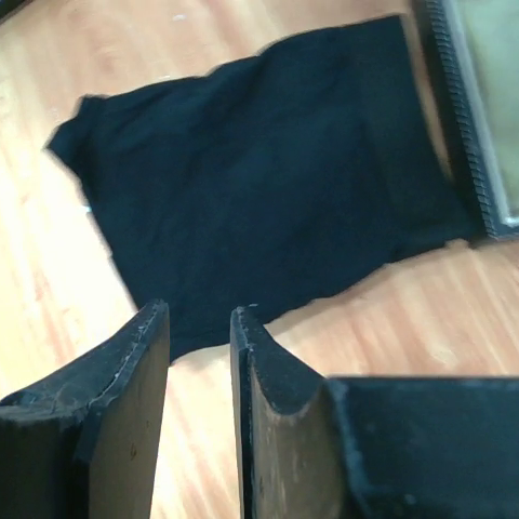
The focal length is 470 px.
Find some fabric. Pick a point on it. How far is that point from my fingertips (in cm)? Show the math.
Where the fingertips would meet: at (198, 313), depth ≈ 14.9 cm
Fabric: at (257, 170), depth ≈ 31.1 cm
Ahead = object depth - fingertip depth = 31.1 - 14.9 = 16.2 cm
Right of the fingertips ≈ 3.3 cm
Down from the fingertips ≈ -7.6 cm
Total distance = √(ahead² + right² + down²) = √(16.2² + 3.3² + (-7.6)²) = 18.2 cm
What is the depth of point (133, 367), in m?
0.094
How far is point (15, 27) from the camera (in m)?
0.375
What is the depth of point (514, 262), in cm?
28.0
